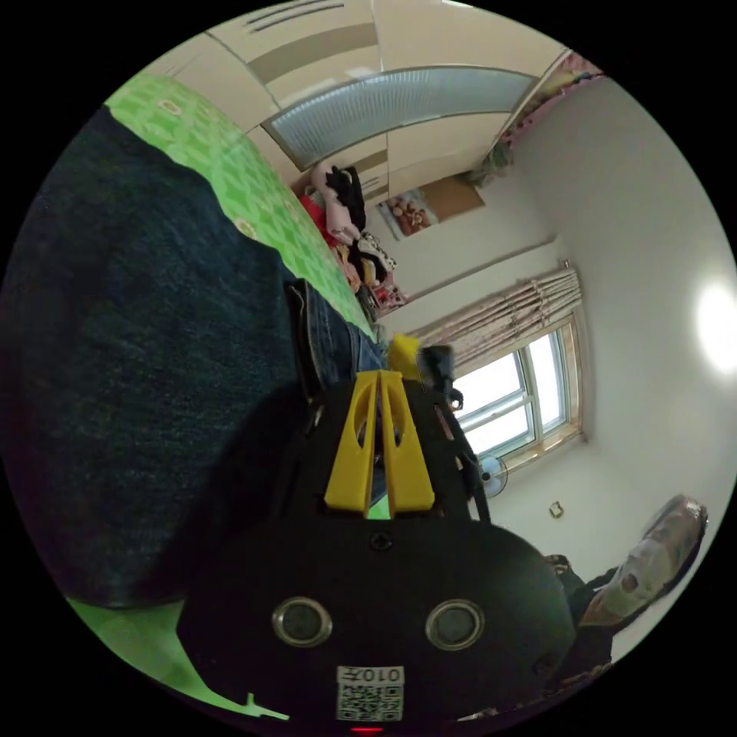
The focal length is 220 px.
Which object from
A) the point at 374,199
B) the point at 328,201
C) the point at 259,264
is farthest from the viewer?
the point at 374,199

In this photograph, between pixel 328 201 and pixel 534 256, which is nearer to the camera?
pixel 328 201

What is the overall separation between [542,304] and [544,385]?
4.307ft

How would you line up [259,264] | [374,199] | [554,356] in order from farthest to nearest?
[554,356]
[374,199]
[259,264]

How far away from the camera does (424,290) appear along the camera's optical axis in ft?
6.63

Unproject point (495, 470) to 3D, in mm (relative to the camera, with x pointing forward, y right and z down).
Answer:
(2020, 1383, 1034)

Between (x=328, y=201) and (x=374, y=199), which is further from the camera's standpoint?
(x=374, y=199)

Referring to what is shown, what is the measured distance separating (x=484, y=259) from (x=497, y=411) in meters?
1.88

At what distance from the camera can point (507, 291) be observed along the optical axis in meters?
1.78

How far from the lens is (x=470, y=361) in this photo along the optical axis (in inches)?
79.41

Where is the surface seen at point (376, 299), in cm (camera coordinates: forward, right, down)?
(204.0, 6.3, -74.9)

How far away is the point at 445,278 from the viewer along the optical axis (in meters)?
1.95

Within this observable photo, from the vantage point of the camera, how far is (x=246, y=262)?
0.580 feet

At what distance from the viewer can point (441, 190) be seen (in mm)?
1617

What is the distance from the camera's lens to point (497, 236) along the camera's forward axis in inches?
68.06

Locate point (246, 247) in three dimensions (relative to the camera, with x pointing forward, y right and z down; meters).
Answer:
(0.181, -0.130, -0.136)

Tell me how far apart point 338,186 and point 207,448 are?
1270mm

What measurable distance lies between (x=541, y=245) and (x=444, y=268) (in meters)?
1.24

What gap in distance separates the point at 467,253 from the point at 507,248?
46.3 centimetres

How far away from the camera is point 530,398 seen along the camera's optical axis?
2.35 meters

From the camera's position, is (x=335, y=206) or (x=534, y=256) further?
(x=534, y=256)

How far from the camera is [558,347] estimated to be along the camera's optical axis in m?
2.18

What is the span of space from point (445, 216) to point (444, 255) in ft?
1.38
